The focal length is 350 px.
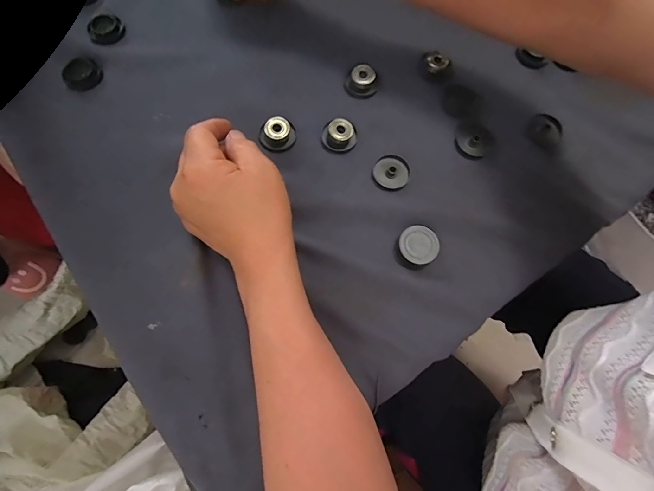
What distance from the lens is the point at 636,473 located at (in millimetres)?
167

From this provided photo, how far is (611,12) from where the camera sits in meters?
0.210

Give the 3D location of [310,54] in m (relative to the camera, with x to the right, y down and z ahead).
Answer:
(-0.016, -0.185, 0.339)

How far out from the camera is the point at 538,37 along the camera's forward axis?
0.814 ft

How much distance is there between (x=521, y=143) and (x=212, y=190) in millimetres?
278

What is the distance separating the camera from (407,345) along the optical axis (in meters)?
0.268

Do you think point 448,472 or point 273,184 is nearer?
point 273,184

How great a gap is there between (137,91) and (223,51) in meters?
0.089

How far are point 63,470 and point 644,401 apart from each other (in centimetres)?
53.0

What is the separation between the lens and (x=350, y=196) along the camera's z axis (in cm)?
29.7

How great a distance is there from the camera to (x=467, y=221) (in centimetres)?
29.3

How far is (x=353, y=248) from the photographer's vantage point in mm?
281

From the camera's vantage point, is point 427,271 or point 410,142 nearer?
point 427,271

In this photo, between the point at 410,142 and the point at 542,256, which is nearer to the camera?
the point at 542,256

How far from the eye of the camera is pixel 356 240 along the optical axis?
0.282 metres

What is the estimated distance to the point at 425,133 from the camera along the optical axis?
32.3cm

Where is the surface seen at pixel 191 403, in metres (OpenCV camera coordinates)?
(-0.097, 0.113, 0.250)

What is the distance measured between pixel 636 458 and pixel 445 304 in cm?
13.0

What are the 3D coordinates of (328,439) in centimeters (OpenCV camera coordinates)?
(0.1, 11.5, 20.8)

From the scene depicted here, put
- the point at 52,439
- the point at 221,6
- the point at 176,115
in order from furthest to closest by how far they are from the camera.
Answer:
the point at 52,439 → the point at 221,6 → the point at 176,115

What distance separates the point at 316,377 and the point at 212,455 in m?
0.098

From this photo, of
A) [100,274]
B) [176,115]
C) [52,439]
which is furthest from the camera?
[52,439]

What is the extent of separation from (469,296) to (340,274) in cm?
10.2
